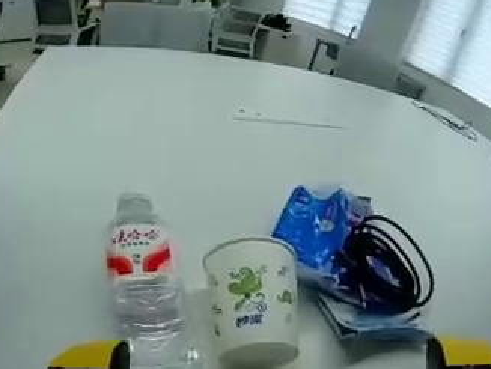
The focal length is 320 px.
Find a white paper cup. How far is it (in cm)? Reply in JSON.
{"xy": [250, 271], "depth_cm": 21.0}
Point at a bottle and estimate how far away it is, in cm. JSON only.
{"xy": [146, 286], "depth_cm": 17.9}
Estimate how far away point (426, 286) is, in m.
0.344
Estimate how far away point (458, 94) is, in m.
2.372
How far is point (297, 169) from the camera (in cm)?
48.6
